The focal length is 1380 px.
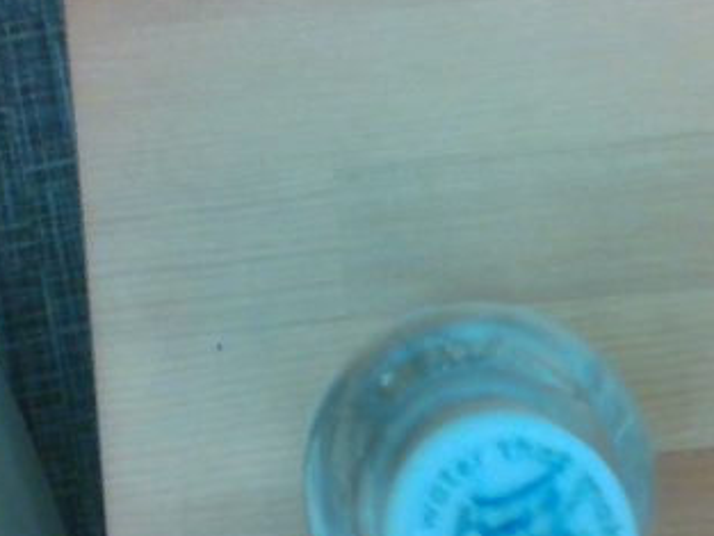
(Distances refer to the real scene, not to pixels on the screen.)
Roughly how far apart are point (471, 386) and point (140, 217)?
0.637 feet

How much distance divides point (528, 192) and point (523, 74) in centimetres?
3.3

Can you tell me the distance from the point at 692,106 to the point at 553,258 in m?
0.058

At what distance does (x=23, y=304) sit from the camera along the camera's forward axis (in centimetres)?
85.9

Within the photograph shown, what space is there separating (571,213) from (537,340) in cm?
14.4

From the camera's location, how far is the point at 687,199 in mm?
382

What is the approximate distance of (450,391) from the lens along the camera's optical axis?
0.207 m

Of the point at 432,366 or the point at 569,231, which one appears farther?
the point at 569,231

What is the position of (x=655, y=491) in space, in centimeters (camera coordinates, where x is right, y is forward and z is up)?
(8.3, 37.9, -6.2)

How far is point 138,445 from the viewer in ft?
1.243

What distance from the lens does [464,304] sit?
38.0 centimetres

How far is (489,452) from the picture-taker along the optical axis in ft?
0.592

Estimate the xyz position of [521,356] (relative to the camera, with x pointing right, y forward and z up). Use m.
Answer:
(0.028, 0.236, -0.015)

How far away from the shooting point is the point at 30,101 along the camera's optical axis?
87.6 centimetres

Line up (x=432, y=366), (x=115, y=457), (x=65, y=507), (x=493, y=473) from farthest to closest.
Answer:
(x=65, y=507)
(x=115, y=457)
(x=432, y=366)
(x=493, y=473)

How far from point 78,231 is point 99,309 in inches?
19.55

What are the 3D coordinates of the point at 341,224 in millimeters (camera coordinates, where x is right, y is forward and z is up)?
(-4, 383, 12)

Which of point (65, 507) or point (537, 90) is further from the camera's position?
point (65, 507)

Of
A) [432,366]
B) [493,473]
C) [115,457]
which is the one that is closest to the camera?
[493,473]

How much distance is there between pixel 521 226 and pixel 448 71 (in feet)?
0.157

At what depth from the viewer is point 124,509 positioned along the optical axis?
378 millimetres

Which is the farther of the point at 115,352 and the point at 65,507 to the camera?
the point at 65,507

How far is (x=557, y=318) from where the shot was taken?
38.1 cm
